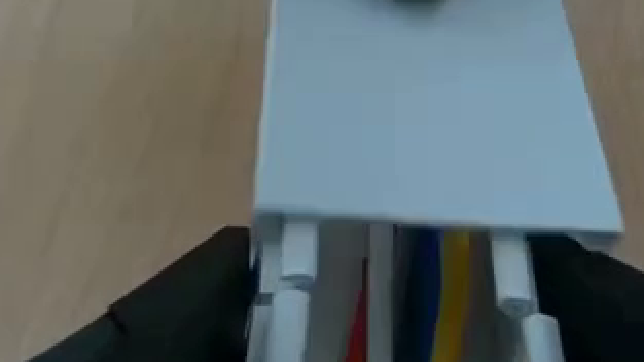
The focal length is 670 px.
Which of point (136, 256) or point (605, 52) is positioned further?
point (605, 52)

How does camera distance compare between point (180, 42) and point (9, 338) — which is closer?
point (9, 338)

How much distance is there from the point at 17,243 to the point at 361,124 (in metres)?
0.080

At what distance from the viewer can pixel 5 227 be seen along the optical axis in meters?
0.139

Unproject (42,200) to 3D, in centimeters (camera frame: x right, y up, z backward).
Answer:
(-5.9, -0.4, -14.3)

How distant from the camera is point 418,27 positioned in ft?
0.369

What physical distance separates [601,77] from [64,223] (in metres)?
0.138

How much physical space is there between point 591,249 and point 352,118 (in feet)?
0.128

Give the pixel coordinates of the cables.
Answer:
(416, 340)

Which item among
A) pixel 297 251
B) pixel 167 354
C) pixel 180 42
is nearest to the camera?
pixel 167 354

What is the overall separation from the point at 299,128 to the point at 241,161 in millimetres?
56

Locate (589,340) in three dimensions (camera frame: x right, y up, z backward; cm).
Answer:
(3.3, -2.0, -8.4)

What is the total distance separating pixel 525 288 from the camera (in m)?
0.088

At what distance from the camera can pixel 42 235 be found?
139 mm

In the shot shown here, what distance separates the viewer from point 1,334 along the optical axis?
12.7 centimetres

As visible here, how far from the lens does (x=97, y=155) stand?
15.0cm

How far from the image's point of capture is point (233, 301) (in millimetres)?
88

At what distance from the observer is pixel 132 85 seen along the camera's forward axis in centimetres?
16.1

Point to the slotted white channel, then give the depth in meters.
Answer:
(282, 344), 0.080 meters
